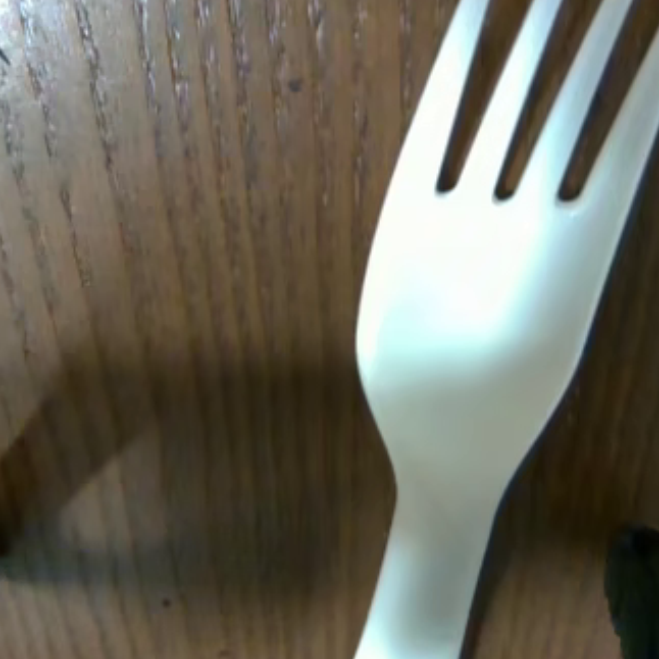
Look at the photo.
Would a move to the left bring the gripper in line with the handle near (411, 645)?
nope
